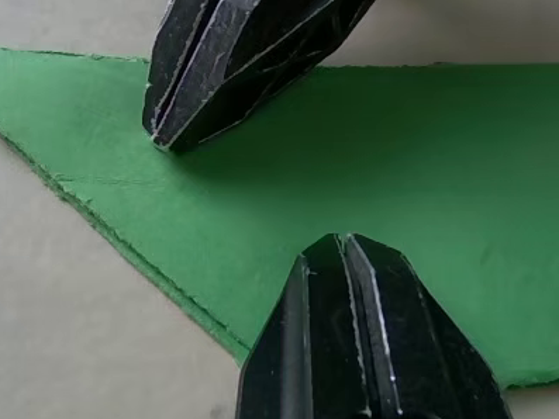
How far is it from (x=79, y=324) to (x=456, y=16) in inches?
4.54

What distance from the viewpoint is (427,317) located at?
0.068 m

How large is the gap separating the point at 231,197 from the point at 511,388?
6.0cm

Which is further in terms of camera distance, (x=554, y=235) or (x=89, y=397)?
(x=554, y=235)

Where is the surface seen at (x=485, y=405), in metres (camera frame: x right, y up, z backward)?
(0.023, -0.022, -0.060)

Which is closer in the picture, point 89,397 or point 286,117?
point 89,397

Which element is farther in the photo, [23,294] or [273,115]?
[273,115]

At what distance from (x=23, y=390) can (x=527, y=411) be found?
8.3cm

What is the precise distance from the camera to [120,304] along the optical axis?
0.307 ft

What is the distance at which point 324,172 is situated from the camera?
10.9 centimetres

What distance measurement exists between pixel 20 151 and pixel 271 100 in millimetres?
49

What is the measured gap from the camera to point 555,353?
0.316 feet

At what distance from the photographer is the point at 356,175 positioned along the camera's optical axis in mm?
110

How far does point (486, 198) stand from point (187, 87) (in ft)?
0.203

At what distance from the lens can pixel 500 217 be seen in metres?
0.109

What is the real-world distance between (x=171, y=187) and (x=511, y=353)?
6.8cm

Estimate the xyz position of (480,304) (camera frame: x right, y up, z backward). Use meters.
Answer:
(0.036, -0.017, -0.099)

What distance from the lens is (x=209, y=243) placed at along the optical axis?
9.9 cm

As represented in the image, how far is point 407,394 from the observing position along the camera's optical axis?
0.058m

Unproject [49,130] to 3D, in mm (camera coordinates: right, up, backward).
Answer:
(-44, 15, -107)

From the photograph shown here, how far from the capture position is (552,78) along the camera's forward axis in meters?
0.133
